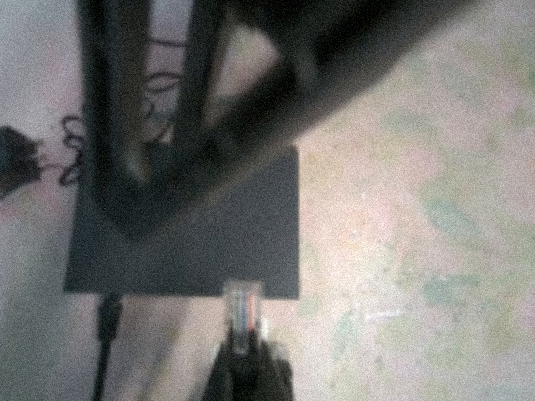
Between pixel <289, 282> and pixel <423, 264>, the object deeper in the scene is pixel <423, 264>.
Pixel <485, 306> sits 190 millimeters from the camera.
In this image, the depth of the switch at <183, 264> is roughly 146 millimeters.
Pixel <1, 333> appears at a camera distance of 141 millimeters.
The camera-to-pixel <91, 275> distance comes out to 137 millimeters.
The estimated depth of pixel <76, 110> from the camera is 186 millimeters.
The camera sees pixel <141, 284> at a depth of 139 millimeters.
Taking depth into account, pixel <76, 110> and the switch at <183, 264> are 164 millimeters apart.
